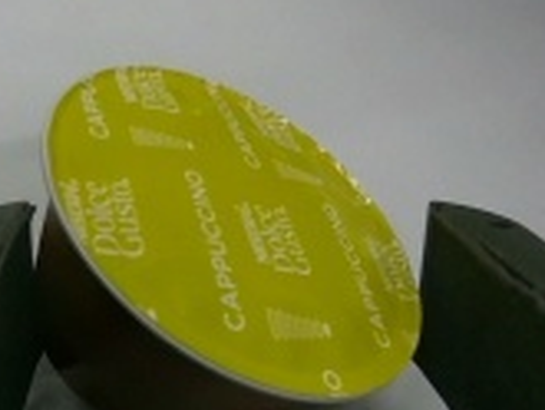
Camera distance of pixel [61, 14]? 15.1 cm.
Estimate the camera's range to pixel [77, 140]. 7.2 cm.
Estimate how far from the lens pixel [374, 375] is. 7.3 cm.
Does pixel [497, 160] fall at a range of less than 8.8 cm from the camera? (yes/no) No.
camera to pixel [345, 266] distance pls 8.1 cm.
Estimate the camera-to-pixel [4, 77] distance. 13.8 cm.
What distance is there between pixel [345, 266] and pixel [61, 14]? 10.1 cm.
